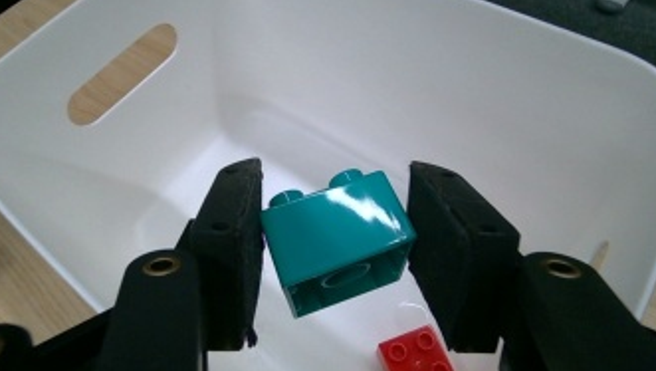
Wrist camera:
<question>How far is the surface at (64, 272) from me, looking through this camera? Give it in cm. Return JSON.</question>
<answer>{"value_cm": 13.2}</answer>
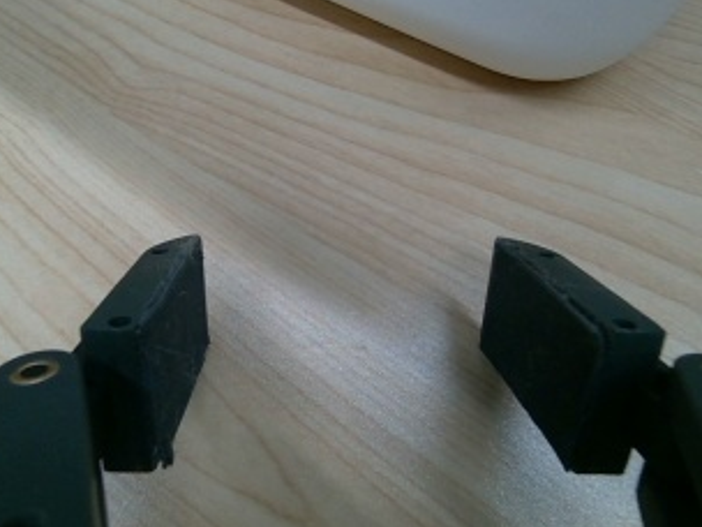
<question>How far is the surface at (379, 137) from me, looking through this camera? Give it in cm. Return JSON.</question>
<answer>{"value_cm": 13.4}</answer>
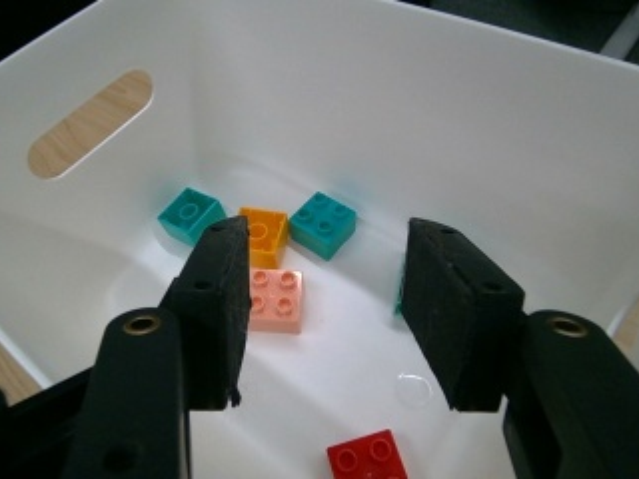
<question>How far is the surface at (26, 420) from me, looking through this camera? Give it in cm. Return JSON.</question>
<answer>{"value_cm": 5.9}</answer>
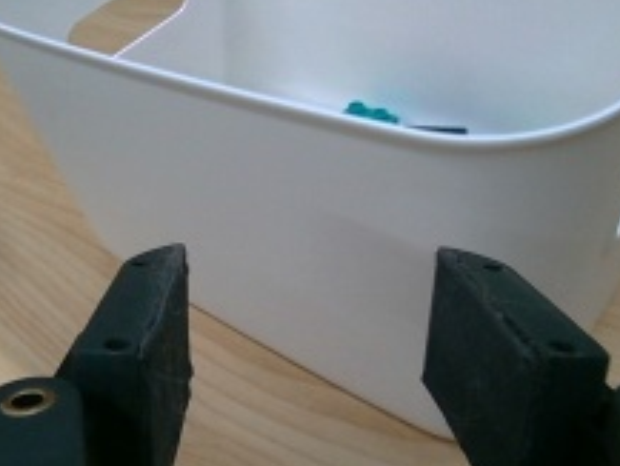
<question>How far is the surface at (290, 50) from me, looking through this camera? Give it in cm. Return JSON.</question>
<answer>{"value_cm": 38.4}</answer>
